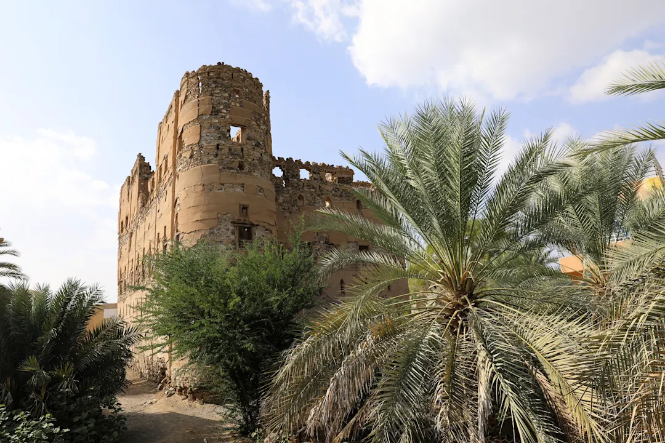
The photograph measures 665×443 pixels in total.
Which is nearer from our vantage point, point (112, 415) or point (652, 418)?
point (652, 418)

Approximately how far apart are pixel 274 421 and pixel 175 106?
45.7 feet

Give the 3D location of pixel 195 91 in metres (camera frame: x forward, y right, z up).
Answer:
(16.83, -4.81, 4.57)

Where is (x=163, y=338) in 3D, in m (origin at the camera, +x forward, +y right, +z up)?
(16.62, -5.86, -4.07)

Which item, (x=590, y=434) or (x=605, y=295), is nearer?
(x=590, y=434)

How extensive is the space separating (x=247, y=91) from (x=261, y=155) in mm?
2537

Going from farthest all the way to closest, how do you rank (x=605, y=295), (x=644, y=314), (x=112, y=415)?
(x=112, y=415), (x=605, y=295), (x=644, y=314)

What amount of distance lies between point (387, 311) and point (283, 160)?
12272 mm

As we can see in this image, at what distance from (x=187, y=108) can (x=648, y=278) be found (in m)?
15.1

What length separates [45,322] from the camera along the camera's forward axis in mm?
10109

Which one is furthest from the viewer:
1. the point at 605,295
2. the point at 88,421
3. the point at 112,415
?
the point at 112,415

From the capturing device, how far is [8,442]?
7.99 metres

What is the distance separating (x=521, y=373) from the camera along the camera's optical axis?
20.6 ft

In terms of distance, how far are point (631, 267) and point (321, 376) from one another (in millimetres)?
4779

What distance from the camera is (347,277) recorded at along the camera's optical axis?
18.5 m

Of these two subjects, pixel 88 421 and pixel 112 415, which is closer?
pixel 88 421

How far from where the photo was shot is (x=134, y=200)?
26062mm

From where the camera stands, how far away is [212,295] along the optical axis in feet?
33.9

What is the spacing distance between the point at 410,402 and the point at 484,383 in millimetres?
1099

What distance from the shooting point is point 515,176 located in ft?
24.3

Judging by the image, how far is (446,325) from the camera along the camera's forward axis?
758cm

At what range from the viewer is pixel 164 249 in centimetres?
1638

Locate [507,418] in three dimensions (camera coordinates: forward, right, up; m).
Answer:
(7.86, 2.86, -3.24)
